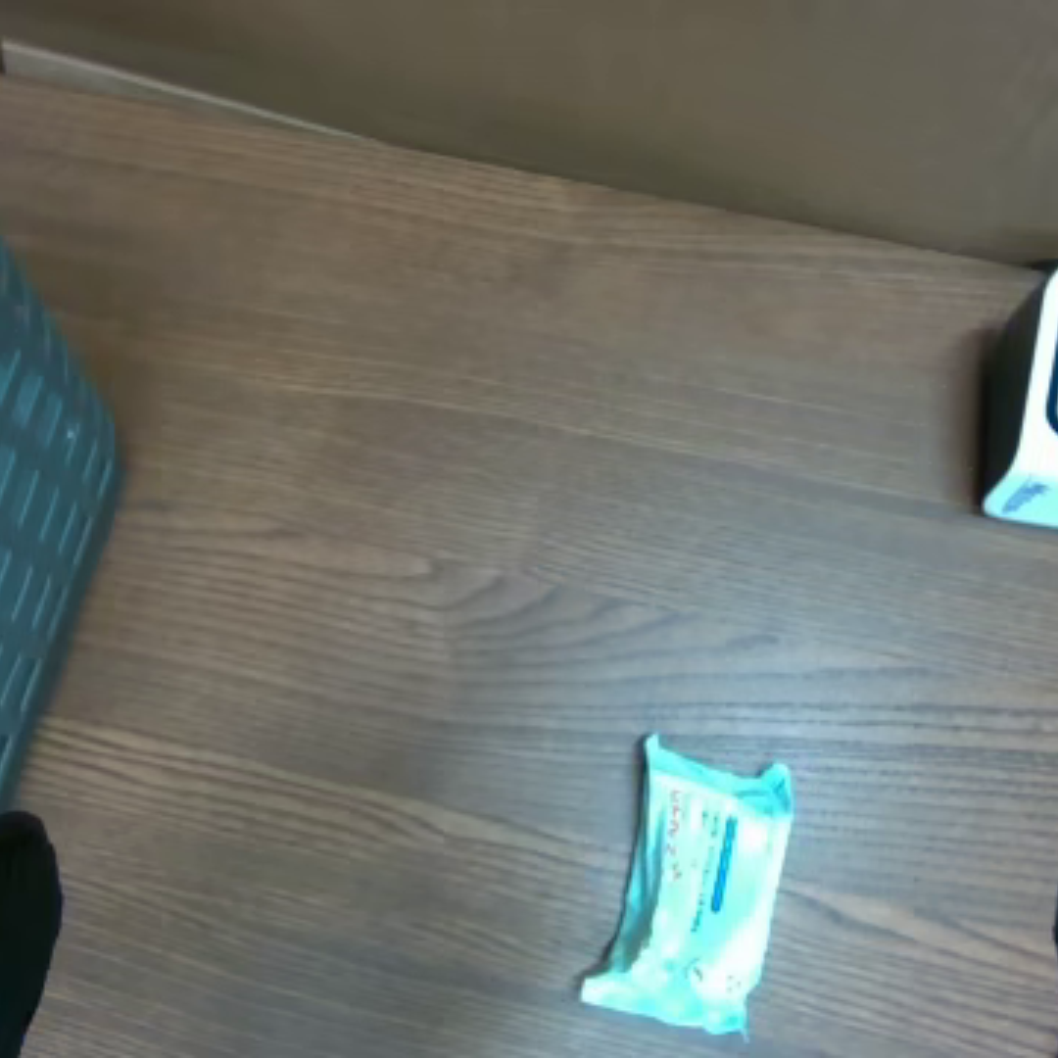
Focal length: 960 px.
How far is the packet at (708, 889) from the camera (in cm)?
44.3
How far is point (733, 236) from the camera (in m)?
0.58
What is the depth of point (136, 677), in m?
0.50
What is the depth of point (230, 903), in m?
0.46
